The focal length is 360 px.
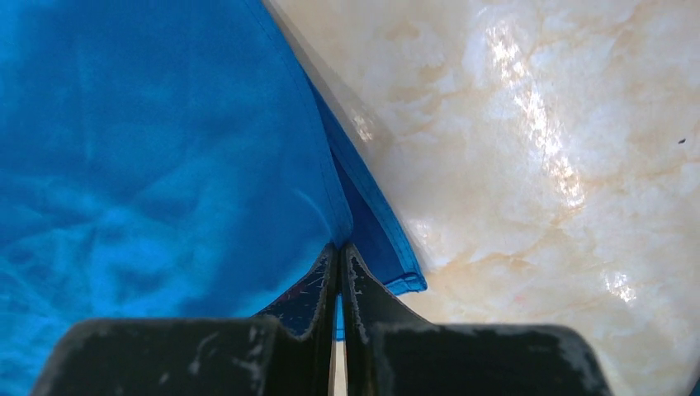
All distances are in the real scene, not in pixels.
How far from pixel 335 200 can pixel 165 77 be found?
0.309ft

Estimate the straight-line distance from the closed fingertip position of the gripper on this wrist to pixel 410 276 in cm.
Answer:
4.4

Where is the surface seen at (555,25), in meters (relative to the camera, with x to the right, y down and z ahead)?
(0.071, -0.061, 0.122)

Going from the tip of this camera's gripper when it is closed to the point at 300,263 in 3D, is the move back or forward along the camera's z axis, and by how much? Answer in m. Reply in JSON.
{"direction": "forward", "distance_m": 0.036}

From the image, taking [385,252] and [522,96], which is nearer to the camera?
[522,96]

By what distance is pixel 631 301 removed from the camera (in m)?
0.156

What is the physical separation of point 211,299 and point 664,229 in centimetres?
22.5

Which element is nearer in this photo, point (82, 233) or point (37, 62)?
point (37, 62)

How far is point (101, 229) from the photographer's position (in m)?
0.209

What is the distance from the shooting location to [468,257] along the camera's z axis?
0.165m

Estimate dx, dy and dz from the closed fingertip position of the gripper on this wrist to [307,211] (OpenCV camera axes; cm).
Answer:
(-1.7, -1.5, 2.3)

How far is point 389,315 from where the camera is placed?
0.077 metres

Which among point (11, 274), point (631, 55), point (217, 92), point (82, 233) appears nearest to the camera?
point (631, 55)

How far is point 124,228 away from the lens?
0.205m

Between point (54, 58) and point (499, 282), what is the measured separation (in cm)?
23.4

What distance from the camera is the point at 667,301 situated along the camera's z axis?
0.153m

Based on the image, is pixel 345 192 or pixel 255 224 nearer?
pixel 345 192

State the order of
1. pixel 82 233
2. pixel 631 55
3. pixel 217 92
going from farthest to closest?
pixel 82 233 → pixel 217 92 → pixel 631 55

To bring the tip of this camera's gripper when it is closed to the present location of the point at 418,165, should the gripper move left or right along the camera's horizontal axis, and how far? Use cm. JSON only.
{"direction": "right", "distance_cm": 3.3}

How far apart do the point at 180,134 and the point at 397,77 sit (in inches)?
4.15

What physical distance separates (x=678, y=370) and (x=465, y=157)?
0.474 feet

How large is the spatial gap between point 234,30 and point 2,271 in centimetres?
24.4

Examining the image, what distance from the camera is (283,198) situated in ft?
0.566

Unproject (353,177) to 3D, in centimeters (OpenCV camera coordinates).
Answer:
(0.1, -1.0, 15.8)

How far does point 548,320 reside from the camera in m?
0.169

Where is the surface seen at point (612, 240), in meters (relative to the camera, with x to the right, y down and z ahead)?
(0.110, 0.017, 0.148)

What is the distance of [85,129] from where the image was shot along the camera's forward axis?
0.588ft
